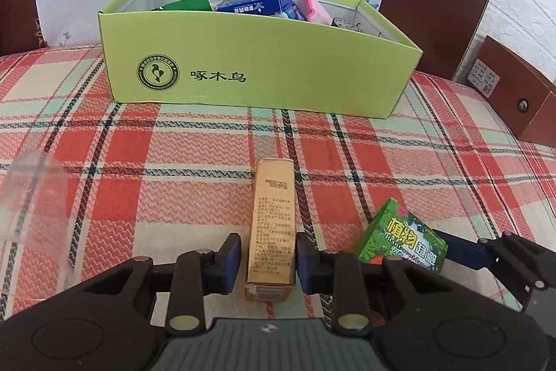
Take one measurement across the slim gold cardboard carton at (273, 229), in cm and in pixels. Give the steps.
Actual size ≈ 2.3 cm
Edge pixels: (251, 228), (296, 231)
Apparent size = √((296 − 251)² + (231 − 228)²) = 45 px
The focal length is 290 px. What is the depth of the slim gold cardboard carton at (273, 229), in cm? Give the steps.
Depth = focal length × actual size ÷ apparent size = 290 × 2.3 ÷ 45 = 14.8 cm
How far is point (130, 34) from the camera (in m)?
0.182
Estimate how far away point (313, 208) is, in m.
0.198
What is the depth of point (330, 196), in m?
0.207
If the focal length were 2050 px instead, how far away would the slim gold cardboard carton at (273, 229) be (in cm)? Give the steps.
Depth = focal length × actual size ÷ apparent size = 2050 × 2.3 ÷ 45 = 104.8 cm
